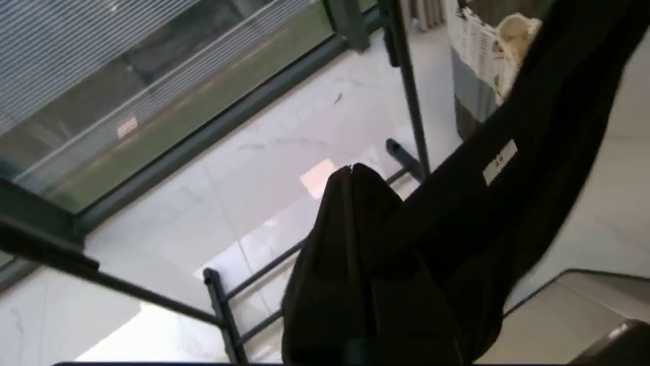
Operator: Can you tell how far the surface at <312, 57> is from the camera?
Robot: The camera is 1.50 m from the surface at <312, 57>.
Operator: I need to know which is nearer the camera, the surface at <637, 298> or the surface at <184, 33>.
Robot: That's the surface at <637, 298>.
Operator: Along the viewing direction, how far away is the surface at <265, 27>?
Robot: About 1.35 m from the camera.
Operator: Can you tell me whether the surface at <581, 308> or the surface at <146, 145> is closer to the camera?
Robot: The nearer one is the surface at <581, 308>.
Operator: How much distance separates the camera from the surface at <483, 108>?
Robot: Roughly 0.77 m from the viewpoint.
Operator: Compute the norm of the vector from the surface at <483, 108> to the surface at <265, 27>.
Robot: Looks like 0.96 m.
